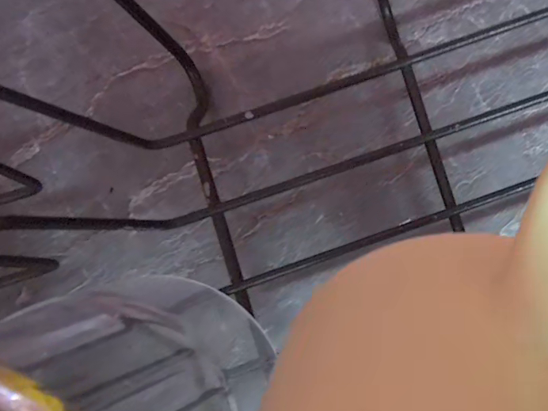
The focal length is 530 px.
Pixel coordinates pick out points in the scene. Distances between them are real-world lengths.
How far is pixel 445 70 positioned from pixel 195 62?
0.309 feet

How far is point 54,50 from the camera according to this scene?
242mm

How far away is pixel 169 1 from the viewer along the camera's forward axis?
0.23m

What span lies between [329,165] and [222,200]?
0.04 metres

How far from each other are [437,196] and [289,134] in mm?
60

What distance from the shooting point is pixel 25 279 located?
0.24 metres

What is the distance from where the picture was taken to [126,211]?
9.06 inches

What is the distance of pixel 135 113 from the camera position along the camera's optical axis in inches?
9.13

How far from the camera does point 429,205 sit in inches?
7.82

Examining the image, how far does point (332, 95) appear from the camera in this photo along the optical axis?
21.2cm

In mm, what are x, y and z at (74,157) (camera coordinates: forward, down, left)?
(237, -16, 68)

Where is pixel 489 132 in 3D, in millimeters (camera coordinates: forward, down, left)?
(194, -27, -81)

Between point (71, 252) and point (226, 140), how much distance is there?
0.07 m

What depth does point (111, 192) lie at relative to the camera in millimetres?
232

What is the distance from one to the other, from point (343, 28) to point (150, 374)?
0.14 meters

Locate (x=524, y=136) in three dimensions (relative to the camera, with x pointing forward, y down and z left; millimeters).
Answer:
(190, -26, -95)

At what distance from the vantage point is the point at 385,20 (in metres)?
0.21
